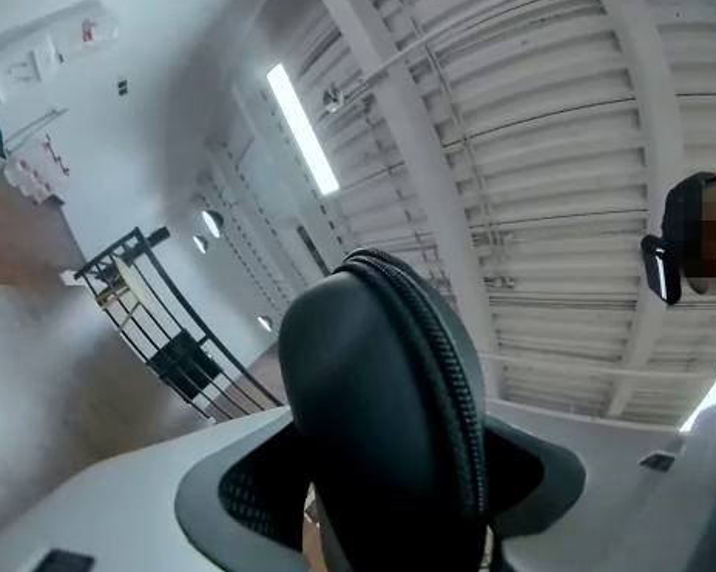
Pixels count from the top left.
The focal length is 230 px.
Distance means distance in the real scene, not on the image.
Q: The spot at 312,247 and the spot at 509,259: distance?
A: Approx. 266 cm.
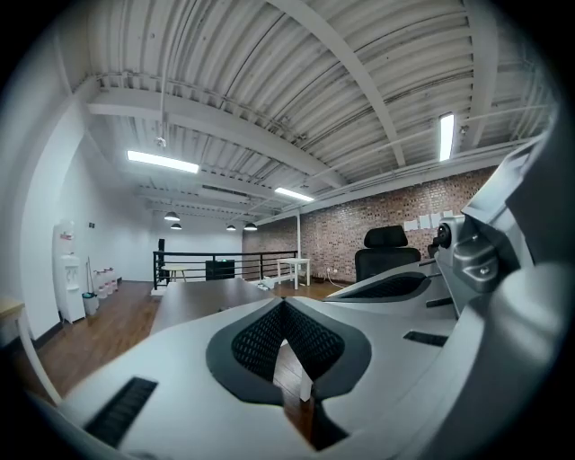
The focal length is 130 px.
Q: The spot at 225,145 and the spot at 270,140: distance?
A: Approx. 98 cm.
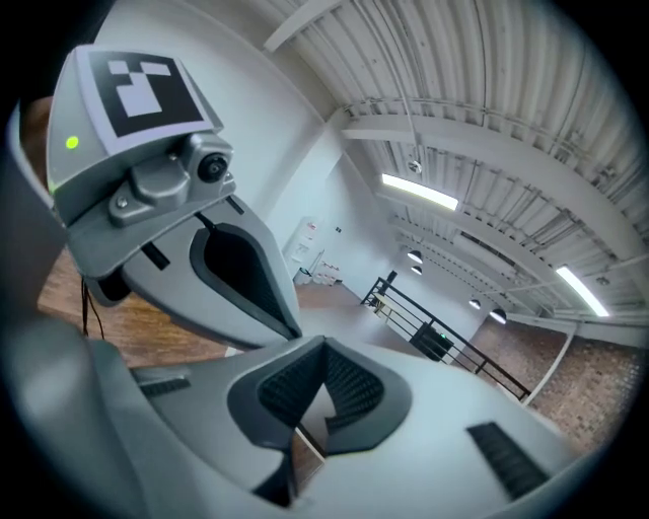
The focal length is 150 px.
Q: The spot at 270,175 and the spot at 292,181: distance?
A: Approx. 37 cm.
